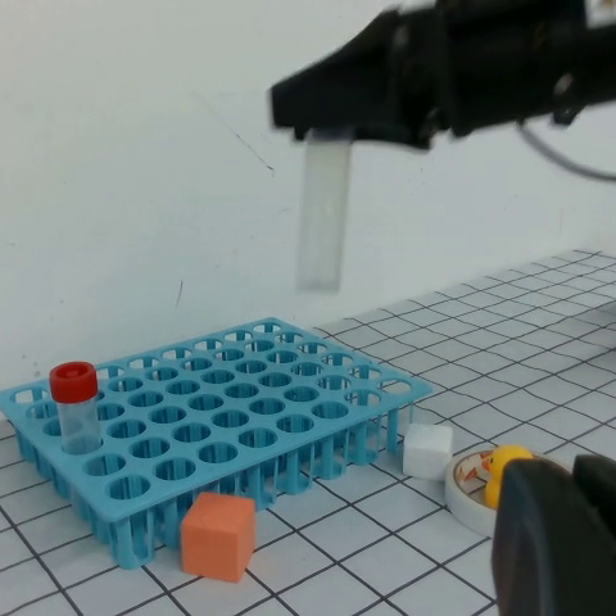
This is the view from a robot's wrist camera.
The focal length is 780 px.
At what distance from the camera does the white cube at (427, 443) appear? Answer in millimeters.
I'd estimate 589 millimeters.
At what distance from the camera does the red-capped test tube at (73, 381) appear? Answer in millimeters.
I'd estimate 491 millimeters.
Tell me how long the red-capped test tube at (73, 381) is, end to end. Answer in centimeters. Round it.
Best guess, 6 centimeters.
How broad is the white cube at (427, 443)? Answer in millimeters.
36 millimeters or so.
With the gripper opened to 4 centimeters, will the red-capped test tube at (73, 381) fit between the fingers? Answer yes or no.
Yes
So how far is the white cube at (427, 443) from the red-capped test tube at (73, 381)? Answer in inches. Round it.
Around 11 inches.
